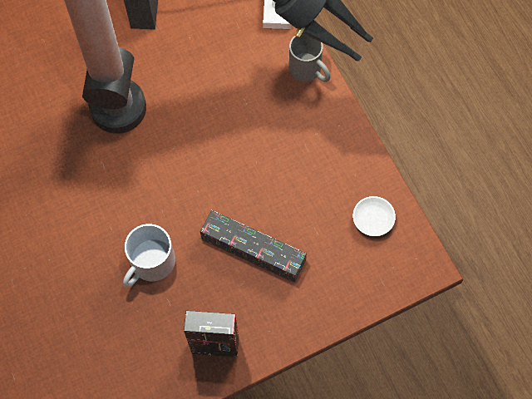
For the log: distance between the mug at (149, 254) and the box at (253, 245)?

Just about 20 centimetres.

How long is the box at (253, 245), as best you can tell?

Maybe 20 centimetres.

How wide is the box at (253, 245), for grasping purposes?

Probably around 5 centimetres.

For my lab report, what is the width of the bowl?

About 8 centimetres across.

